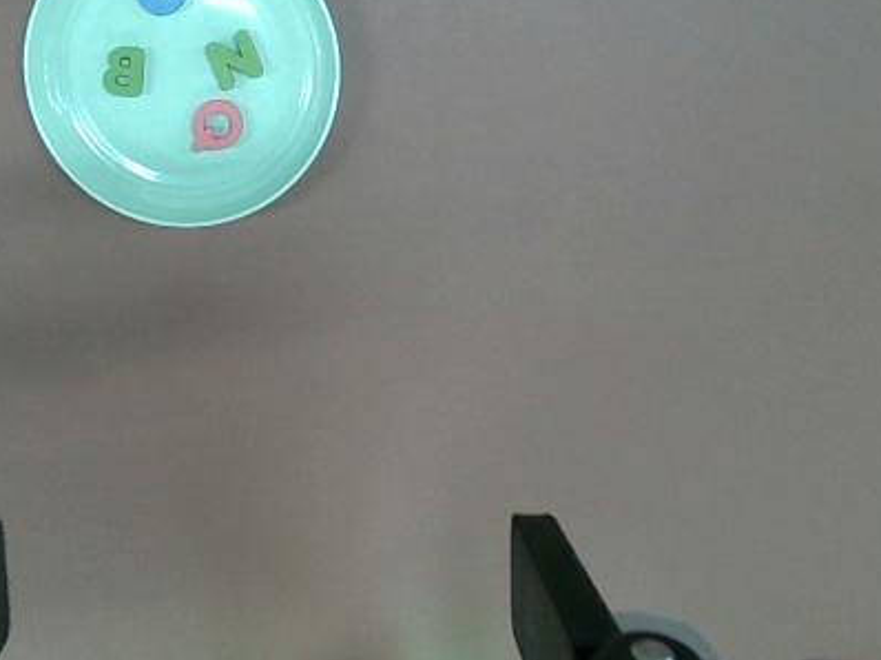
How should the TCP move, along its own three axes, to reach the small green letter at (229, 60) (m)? Go 0.041 metres left, 0.117 metres up and 0.409 metres forward.
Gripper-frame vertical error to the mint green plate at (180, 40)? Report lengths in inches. The up/down offset of the mint green plate at (180, 40) from the tool axis, in the gripper frame, is 5.1 inches up.
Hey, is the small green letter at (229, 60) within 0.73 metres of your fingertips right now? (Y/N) Y
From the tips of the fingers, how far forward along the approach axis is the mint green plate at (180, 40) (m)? 0.409 metres from the fingertips.
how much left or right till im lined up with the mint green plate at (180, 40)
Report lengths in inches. It's 2.9 inches left.
